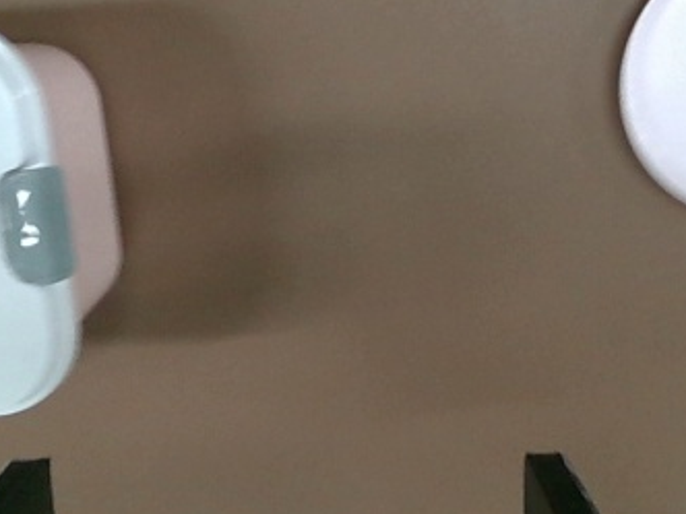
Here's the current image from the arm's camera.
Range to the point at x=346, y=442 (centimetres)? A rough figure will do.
64
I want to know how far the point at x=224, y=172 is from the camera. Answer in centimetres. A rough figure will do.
58
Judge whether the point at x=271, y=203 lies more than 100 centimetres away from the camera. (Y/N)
N
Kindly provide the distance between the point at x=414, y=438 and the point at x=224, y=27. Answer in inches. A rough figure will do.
13
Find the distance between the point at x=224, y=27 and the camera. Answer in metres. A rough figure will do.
0.55
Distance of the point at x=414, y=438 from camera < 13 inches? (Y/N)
N
